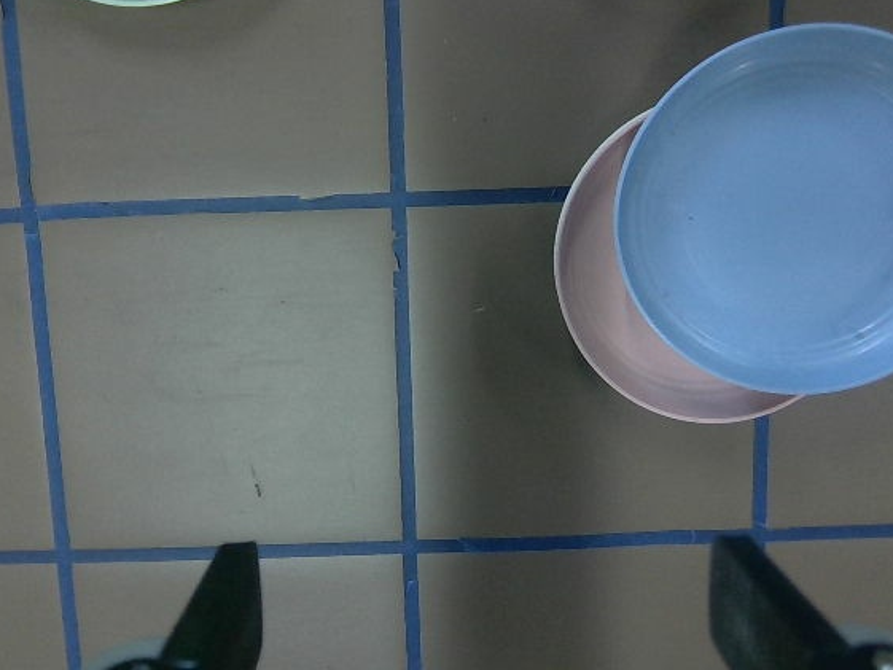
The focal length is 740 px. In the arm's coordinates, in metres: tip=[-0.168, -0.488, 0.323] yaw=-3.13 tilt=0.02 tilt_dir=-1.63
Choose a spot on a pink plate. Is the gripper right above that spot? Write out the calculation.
Pink plate: pixel (607, 327)
Where the gripper would land: (445, 333)
Offset right in the picture ≈ 0.103 m
Offset up in the picture ≈ 0.004 m
Picture right, in the arm's axes = (cos(yaw), sin(yaw)) = (cos(-3.13), sin(-3.13)) = (-1.000, -0.012)
Picture up, in the arm's axes = (-sin(yaw), cos(yaw)) = (0.012, -1.000)
Move = offset right × picture right + offset up × picture up = 0.103 × (-1.000, -0.012) + 0.004 × (0.012, -1.000) = (-0.103, -0.005) m
Goal = tip + move = (-0.168, -0.488) + (-0.103, -0.005) = (-0.271, -0.493) m
Distance to move = √((-0.103)² + (-0.005)²) = 0.103 m
Lined up (within 0.02 m)? 0.103 ≥ 0.02, so no
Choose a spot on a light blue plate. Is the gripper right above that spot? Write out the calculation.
Light blue plate: pixel (771, 215)
Where the gripper would land: (445, 333)
Offset right in the picture ≈ 0.195 m
Offset up in the picture ≈ 0.073 m
Picture right, in the arm's axes = (cos(yaw), sin(yaw)) = (cos(-3.13), sin(-3.13)) = (-1.000, -0.012)
Picture up, in the arm's axes = (-sin(yaw), cos(yaw)) = (0.012, -1.000)
Move = offset right × picture right + offset up × picture up = 0.195 × (-1.000, -0.012) + 0.073 × (0.012, -1.000) = (-0.194, -0.075) m
Goal = tip + move = (-0.168, -0.488) + (-0.194, -0.075) = (-0.362, -0.563) m
Distance to move = √((-0.194)² + (-0.075)²) = 0.208 m
Lined up (within 0.02 m)? 0.208 ≥ 0.02, so no
